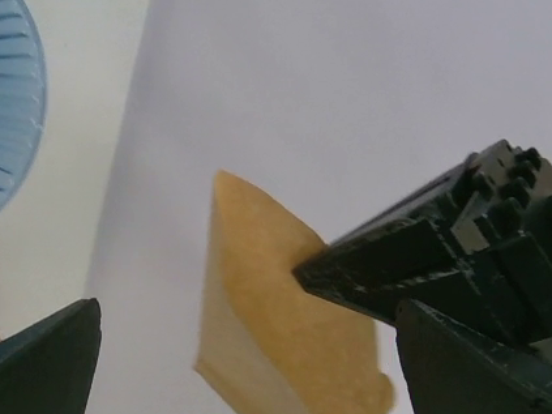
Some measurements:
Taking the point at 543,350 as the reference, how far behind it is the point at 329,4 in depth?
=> 0.580 m
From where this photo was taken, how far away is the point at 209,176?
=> 0.734 m
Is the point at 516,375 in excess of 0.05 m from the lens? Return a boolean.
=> True
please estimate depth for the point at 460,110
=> 0.696 m
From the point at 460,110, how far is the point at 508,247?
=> 0.591 m
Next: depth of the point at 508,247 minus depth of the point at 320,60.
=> -0.580 m
